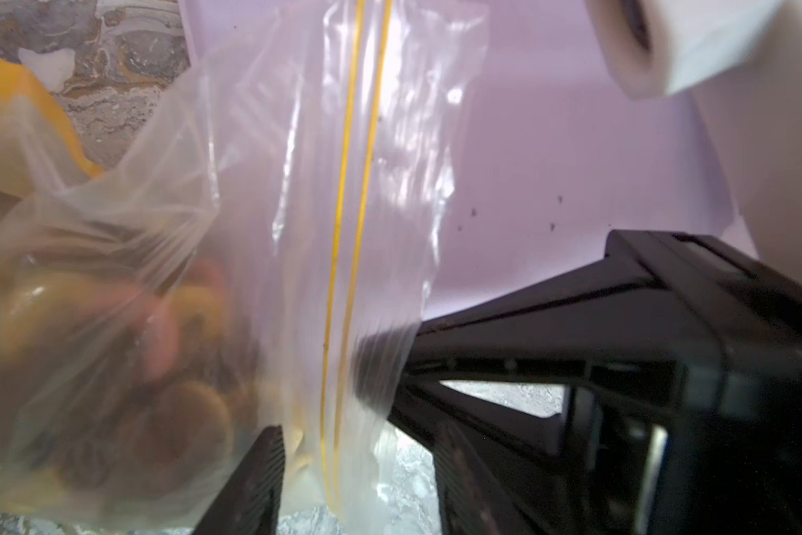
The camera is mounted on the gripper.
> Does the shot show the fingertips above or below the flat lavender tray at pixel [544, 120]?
below
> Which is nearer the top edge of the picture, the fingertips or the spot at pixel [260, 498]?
the fingertips
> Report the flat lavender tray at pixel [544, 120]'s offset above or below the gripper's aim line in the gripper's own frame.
5.6 centimetres up
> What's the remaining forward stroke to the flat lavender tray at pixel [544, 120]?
13.2 centimetres
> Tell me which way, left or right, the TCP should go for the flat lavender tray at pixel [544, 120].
right
